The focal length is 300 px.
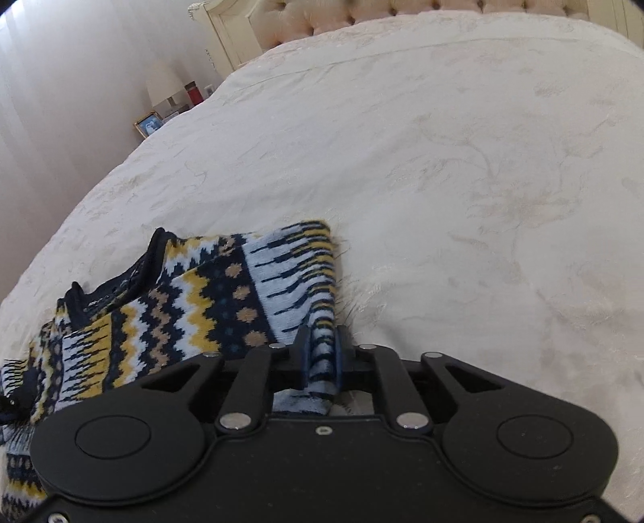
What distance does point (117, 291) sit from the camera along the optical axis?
23.2cm

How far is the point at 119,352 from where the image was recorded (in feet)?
0.609

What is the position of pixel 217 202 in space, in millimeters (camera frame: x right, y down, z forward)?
(-110, -66, 279)

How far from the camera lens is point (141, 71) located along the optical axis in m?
1.052

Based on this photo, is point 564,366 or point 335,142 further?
point 335,142

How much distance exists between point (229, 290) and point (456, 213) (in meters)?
0.153

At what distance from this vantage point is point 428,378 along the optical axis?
8.1 cm

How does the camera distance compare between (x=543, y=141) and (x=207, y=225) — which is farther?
(x=207, y=225)

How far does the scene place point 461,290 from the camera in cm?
13.8

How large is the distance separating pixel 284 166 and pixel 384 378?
256 mm

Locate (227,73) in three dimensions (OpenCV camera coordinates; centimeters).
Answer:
(-42.2, -81.3, 100.7)

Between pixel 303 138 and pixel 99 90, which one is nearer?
pixel 303 138

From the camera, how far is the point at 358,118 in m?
0.318

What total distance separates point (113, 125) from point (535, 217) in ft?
5.251

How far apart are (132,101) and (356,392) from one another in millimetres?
1629

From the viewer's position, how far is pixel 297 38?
31.42 inches

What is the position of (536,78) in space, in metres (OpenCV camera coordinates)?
(0.276, -0.254, 0.266)

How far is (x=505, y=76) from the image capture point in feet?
0.983

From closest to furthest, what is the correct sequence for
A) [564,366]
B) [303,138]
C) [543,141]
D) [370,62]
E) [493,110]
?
1. [564,366]
2. [543,141]
3. [493,110]
4. [303,138]
5. [370,62]

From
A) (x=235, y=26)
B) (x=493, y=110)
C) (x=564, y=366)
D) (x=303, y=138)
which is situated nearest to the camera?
(x=564, y=366)

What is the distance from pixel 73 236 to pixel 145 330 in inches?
17.21

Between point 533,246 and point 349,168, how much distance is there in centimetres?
16.2

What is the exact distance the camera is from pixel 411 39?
0.488 meters
